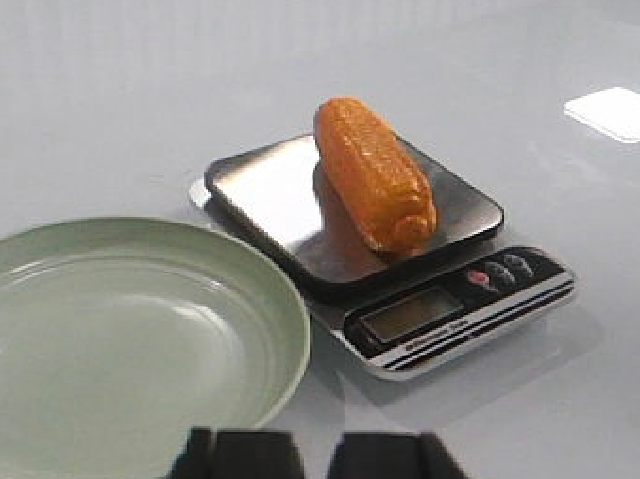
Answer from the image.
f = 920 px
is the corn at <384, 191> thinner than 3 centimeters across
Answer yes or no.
No.
